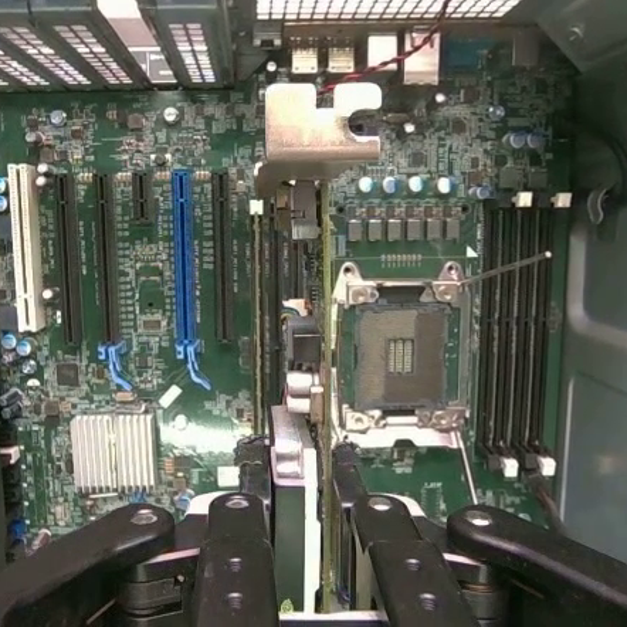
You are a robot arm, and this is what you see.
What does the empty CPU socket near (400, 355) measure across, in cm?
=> 4.9 cm
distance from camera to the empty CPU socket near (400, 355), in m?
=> 0.305 m
